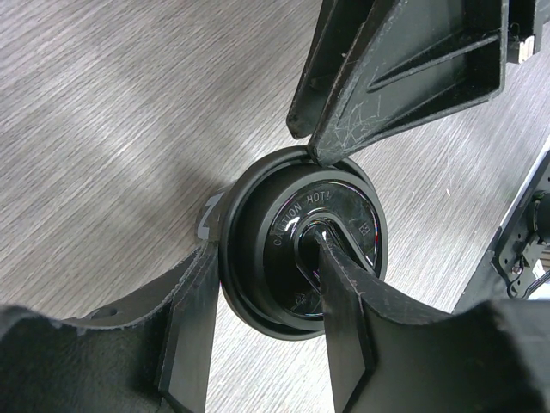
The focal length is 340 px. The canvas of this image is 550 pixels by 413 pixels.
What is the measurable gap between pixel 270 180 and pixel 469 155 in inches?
12.61

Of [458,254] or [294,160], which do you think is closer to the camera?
[294,160]

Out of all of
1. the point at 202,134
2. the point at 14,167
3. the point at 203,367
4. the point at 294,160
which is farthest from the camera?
the point at 202,134

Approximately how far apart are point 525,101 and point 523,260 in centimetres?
20.2

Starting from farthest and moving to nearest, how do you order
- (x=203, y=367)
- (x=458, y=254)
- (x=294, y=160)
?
(x=458, y=254)
(x=294, y=160)
(x=203, y=367)

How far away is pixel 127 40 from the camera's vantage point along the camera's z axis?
0.676 ft

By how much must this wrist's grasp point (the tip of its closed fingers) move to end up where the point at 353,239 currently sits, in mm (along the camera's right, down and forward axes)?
(39, -4, 3)

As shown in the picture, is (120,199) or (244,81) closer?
(120,199)

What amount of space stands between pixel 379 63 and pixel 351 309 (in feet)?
0.308

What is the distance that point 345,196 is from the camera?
0.495 feet

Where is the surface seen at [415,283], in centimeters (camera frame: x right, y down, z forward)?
(13.8, 7.4, 33.2)

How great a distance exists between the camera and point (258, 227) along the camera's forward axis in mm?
131

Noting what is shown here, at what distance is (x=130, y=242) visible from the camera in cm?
20.9

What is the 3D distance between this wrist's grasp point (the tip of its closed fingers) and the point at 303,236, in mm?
18

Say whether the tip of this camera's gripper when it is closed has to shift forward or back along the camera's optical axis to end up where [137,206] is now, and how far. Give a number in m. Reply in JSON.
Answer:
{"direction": "forward", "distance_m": 0.061}

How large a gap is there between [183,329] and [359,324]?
0.143 ft

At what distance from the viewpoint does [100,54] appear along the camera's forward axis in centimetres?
19.9

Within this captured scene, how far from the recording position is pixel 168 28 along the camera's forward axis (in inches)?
8.57

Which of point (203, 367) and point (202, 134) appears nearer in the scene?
point (203, 367)

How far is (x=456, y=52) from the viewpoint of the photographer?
127 mm

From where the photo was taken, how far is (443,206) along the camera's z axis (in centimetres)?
35.1

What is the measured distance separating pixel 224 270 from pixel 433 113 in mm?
109

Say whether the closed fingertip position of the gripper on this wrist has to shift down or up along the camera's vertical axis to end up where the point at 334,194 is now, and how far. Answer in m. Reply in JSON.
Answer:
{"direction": "up", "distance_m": 0.024}

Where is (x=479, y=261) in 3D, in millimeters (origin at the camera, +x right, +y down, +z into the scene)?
(233, 60, 383)

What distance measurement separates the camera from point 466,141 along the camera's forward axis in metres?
0.368

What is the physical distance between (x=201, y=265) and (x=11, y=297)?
0.139 metres

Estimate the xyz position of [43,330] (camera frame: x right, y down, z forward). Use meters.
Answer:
(-0.027, 0.014, 0.039)
